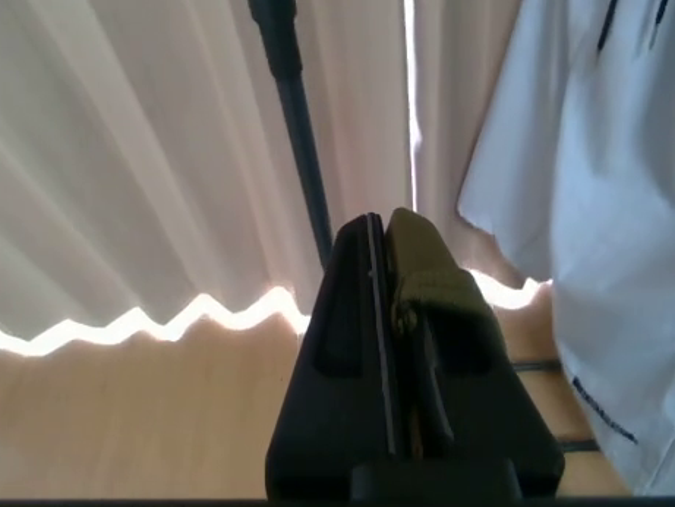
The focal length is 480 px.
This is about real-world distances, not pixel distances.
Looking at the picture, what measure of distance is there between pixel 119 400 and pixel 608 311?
94.2 cm

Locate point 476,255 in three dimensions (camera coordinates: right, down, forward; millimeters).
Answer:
(275, 4, 933)

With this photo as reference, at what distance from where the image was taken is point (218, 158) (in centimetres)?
71.0

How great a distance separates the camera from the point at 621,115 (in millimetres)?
426

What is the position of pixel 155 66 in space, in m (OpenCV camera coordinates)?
(-0.228, -0.235, 0.599)

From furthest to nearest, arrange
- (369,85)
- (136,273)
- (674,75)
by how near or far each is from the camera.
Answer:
(136,273) > (369,85) > (674,75)

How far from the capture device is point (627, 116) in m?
0.422

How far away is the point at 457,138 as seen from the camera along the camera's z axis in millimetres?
717

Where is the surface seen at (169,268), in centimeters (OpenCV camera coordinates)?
(-32.3, 2.9, 91.8)

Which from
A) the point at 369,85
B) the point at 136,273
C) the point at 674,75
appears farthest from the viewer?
the point at 136,273

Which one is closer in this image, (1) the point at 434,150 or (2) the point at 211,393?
(1) the point at 434,150

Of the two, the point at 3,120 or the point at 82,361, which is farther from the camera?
the point at 82,361

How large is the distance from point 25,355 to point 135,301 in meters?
0.354

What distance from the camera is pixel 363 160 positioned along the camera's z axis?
2.342 feet

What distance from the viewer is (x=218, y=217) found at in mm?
815

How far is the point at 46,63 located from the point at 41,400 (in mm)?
765

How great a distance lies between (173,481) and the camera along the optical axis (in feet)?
2.950

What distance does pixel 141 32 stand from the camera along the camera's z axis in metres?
0.564

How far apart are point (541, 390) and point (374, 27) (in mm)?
704

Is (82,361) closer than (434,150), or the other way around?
(434,150)

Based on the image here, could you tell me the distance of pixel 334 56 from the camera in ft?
1.929

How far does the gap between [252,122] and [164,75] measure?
0.404 feet

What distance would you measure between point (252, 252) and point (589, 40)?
0.634 m
